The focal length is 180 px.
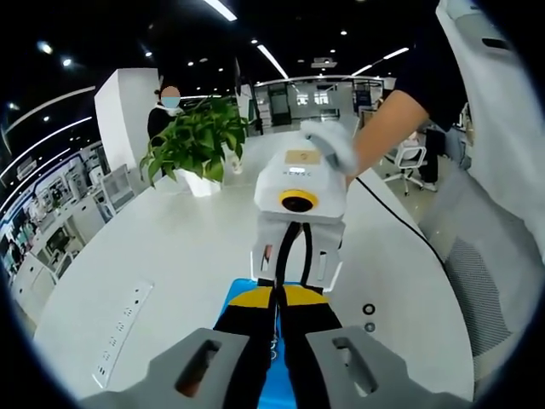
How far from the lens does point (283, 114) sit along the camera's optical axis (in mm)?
5435

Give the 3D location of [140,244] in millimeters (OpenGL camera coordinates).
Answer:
(-403, -116, -417)

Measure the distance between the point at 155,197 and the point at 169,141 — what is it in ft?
1.364

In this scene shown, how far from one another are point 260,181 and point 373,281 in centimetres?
24.7

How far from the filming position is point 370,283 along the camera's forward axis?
240 mm

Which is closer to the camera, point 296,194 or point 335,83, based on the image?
point 296,194

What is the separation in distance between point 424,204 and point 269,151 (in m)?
1.754

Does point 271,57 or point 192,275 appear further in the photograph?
point 271,57

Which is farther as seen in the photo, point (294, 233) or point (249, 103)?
point (249, 103)

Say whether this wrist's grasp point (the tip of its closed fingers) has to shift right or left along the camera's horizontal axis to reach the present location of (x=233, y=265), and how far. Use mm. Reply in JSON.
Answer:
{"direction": "left", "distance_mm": 85}

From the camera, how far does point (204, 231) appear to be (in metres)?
0.436

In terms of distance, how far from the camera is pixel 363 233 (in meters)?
0.343

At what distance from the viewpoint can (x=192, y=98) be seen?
4135 millimetres

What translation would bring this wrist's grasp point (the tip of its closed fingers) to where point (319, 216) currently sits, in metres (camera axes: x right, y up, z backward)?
(0.034, 0.049, -0.034)

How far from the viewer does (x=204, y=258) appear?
0.352 metres

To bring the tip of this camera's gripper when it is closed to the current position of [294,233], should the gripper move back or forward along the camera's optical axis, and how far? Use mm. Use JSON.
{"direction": "forward", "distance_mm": 57}

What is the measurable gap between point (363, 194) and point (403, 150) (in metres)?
1.517

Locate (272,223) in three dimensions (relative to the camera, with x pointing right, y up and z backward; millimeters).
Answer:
(-3, -17, -175)

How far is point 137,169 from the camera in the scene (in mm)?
2155

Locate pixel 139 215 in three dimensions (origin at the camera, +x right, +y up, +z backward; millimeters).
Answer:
(-575, -39, -597)

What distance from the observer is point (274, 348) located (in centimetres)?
18.0

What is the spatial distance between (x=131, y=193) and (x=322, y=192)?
2.579 meters

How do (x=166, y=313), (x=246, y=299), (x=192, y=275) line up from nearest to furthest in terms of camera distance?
(x=246, y=299), (x=166, y=313), (x=192, y=275)

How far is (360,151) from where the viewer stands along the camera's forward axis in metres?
0.213

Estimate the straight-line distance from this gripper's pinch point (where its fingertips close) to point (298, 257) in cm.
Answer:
21.3

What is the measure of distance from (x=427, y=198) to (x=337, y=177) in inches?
87.56

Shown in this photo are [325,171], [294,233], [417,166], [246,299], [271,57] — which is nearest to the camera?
[246,299]
